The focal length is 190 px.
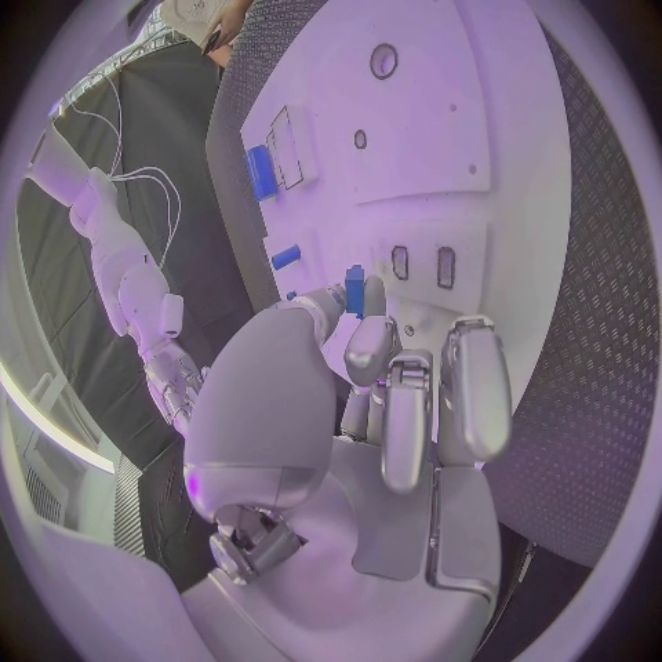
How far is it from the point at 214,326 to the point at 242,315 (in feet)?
0.626

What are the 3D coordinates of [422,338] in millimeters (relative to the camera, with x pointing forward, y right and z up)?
(161, 82, -4)

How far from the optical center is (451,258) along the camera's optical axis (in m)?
0.104

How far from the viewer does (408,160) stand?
94 mm

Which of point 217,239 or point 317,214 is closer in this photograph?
point 317,214

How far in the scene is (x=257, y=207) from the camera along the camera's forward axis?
0.303m

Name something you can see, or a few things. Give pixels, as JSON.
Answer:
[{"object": "peg", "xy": [355, 291]}]

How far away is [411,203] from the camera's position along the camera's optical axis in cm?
11.3

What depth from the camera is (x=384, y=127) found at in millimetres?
94

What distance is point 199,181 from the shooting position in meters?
0.659

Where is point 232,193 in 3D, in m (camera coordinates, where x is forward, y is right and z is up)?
(0.367, -0.248, 0.273)

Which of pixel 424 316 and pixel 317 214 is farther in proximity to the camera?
pixel 317 214

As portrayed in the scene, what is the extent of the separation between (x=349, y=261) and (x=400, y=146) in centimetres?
10.3

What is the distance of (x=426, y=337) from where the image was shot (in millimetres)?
157

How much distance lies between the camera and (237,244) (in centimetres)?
48.8

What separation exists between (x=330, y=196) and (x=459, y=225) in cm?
12.2

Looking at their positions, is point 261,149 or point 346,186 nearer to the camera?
point 346,186

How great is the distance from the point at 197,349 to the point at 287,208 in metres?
1.103
